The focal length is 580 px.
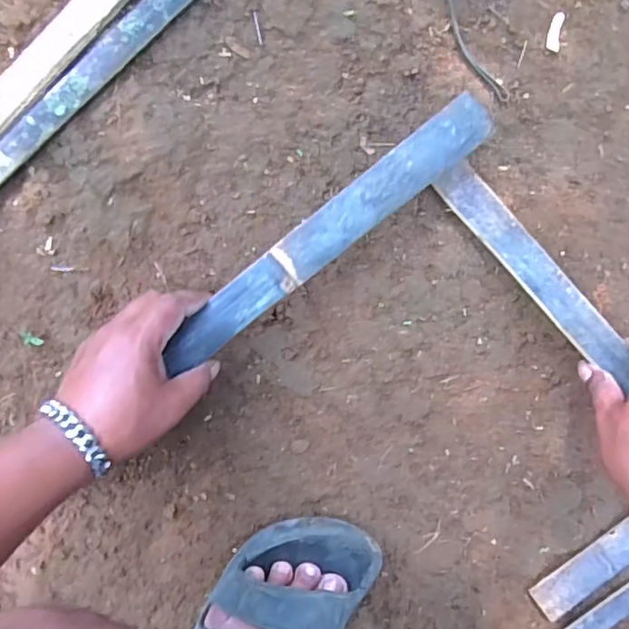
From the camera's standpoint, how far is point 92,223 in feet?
1.594

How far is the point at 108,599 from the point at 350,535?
228 millimetres

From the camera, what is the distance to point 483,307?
49.8 cm

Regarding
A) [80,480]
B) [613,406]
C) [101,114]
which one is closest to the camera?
[80,480]

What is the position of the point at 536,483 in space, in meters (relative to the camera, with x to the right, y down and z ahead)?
(0.204, 0.156, 0.519)

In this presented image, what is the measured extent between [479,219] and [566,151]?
4.18 inches

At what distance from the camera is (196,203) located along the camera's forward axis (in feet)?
1.601

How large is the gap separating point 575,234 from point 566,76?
0.132 meters

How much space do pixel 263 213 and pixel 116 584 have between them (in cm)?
35.4

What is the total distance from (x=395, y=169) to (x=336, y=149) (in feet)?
0.229

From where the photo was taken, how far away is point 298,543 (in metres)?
0.497

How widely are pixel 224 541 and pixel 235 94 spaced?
0.386 meters

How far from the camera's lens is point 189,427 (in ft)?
1.680

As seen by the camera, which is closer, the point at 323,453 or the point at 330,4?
the point at 330,4

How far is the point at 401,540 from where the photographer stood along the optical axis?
0.519 m

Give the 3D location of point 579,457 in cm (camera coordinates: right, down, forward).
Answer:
(24.2, 13.0, 51.5)

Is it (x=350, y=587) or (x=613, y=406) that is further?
(x=350, y=587)

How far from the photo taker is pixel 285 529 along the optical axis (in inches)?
19.23

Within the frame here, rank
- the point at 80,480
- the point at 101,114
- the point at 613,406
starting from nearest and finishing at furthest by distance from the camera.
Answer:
the point at 80,480, the point at 613,406, the point at 101,114

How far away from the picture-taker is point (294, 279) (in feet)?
1.458

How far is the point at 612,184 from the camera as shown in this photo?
0.499 m

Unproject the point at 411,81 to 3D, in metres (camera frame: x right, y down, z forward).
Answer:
(0.080, -0.192, 0.479)

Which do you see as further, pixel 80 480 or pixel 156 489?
pixel 156 489
